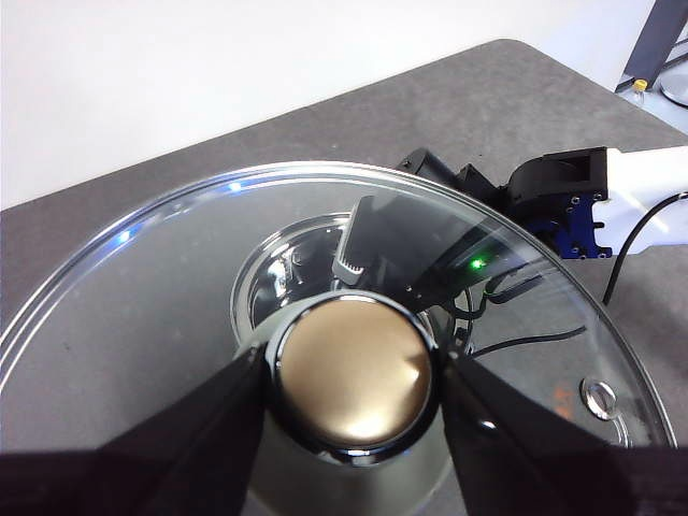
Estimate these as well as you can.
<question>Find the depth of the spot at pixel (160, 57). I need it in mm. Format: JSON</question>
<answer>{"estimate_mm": 717}</answer>
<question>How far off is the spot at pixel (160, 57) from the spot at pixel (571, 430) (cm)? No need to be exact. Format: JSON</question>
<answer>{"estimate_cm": 78}</answer>
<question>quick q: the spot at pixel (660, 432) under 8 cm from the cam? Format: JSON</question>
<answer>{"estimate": false}</answer>
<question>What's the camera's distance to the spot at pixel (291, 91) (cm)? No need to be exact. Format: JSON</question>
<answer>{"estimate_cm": 89}</answer>
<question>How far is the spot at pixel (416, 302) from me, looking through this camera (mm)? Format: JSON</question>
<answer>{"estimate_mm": 241}</answer>
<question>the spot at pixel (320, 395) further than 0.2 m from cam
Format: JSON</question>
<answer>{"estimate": false}</answer>
